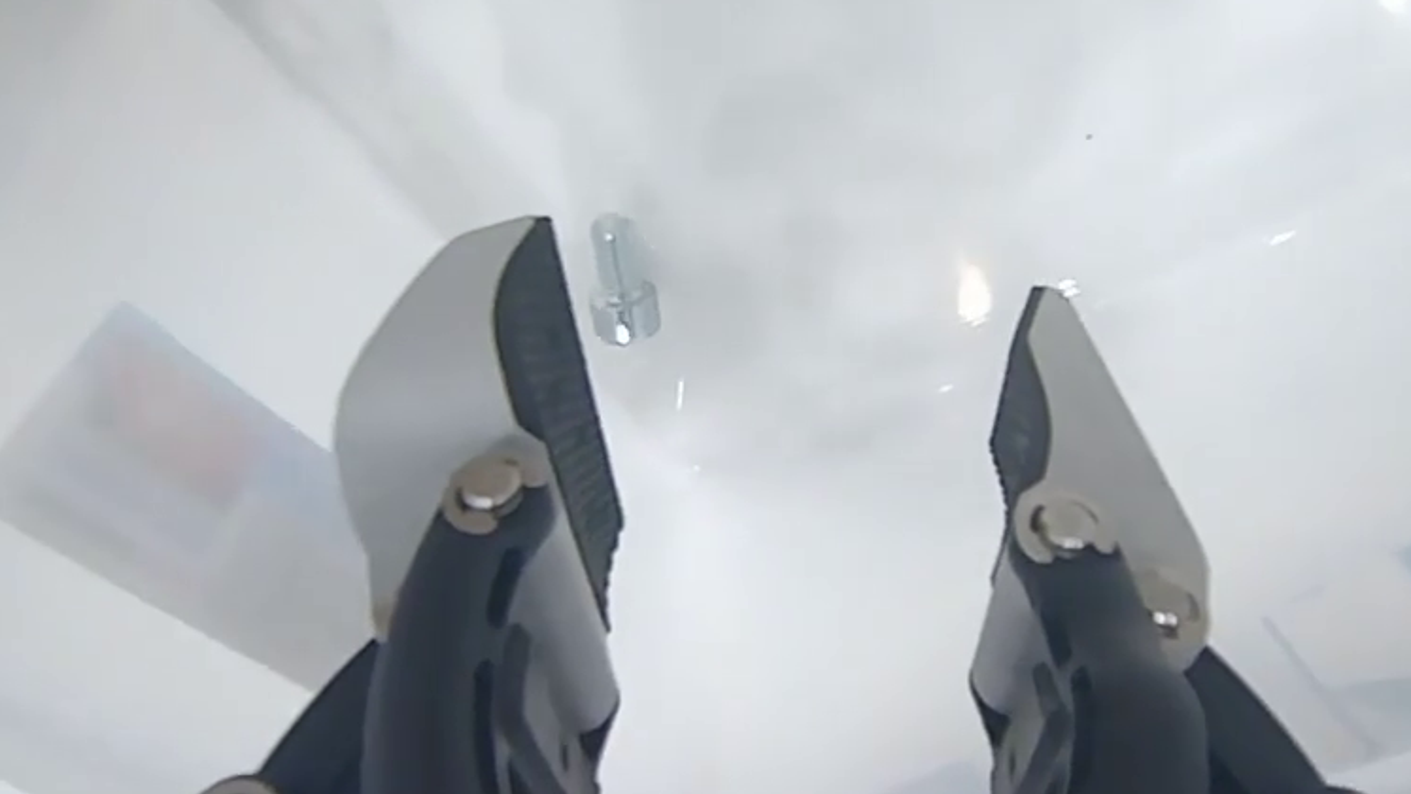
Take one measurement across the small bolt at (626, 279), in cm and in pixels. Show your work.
Real size ≈ 2.5 cm
Opposite edges: (626, 218), (626, 345)
Size in the image = 345 − 218 = 127 px
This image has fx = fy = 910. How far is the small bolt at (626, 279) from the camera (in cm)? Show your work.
Depth = focal length × real size ÷ size in the image = 910 × 2.5 ÷ 127 = 17.9 cm
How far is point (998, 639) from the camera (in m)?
0.093
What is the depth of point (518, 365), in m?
0.107
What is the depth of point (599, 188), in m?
0.161
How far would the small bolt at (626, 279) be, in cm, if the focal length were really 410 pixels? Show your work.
Depth = focal length × real size ÷ size in the image = 410 × 2.5 ÷ 127 = 8.1 cm
